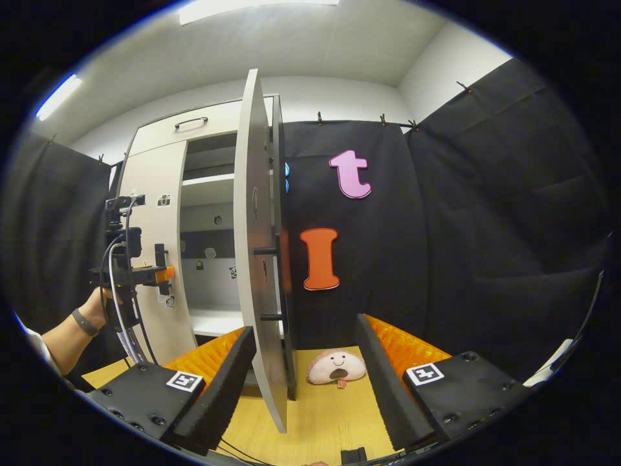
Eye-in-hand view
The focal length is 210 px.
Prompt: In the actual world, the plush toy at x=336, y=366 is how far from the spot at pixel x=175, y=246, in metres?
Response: 0.684 metres

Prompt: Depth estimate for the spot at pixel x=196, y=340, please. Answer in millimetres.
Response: 446 millimetres

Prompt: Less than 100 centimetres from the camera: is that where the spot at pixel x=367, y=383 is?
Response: yes

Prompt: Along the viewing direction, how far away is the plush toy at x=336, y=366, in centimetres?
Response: 59.8 centimetres

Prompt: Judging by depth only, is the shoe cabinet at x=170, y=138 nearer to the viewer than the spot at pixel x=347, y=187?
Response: yes

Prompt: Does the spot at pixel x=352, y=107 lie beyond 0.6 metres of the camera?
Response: yes

